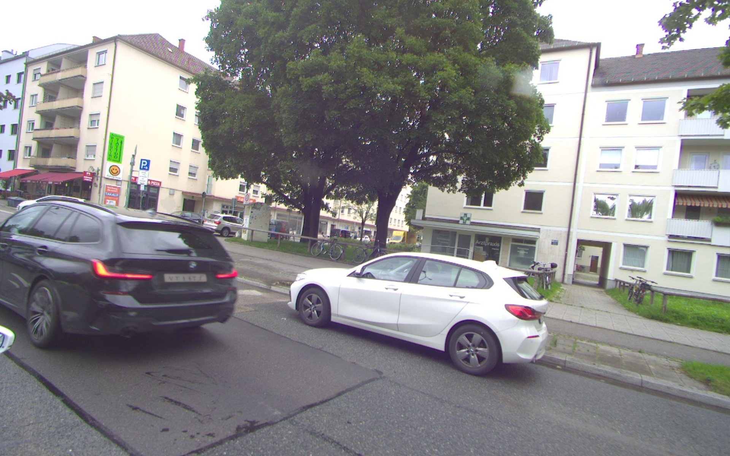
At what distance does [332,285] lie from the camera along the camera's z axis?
19.9 ft

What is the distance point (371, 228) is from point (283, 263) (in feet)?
193

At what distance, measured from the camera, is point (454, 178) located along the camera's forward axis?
68.1 feet

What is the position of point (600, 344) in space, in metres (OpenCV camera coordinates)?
(4.48, 1.97, 7.20)

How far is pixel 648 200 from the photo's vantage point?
2301cm

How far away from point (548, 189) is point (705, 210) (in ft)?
28.5

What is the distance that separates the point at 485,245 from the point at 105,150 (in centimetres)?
3340

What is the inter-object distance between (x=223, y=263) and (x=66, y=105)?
1713 inches

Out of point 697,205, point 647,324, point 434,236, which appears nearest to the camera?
point 647,324

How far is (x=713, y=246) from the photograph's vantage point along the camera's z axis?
21.4 metres

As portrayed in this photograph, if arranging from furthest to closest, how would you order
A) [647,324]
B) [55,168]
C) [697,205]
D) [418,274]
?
[55,168] → [697,205] → [647,324] → [418,274]

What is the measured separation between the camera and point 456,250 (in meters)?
28.6

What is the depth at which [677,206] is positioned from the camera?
23.3 metres

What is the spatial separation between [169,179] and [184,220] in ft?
30.5

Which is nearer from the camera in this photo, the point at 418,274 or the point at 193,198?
the point at 418,274

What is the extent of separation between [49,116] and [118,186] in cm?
1491

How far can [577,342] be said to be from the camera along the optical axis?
23.6 feet

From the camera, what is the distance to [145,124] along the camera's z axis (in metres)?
34.9

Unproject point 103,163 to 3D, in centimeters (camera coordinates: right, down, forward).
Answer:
(-2269, -617, 3241)

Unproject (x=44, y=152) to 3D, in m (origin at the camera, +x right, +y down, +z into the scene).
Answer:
(-36.25, -9.32, 42.25)

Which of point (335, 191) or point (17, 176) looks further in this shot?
point (17, 176)

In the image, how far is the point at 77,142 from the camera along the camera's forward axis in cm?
3638

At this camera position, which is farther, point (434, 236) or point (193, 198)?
point (193, 198)
